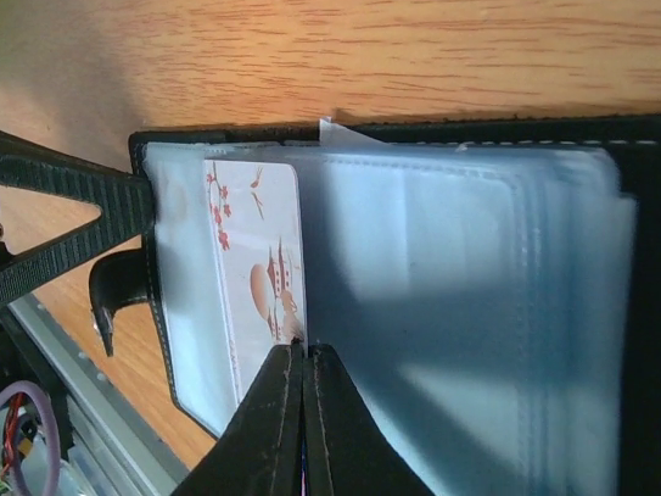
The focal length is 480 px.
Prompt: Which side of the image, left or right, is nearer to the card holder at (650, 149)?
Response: Right

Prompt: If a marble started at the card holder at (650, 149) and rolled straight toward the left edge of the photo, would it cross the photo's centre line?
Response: Yes

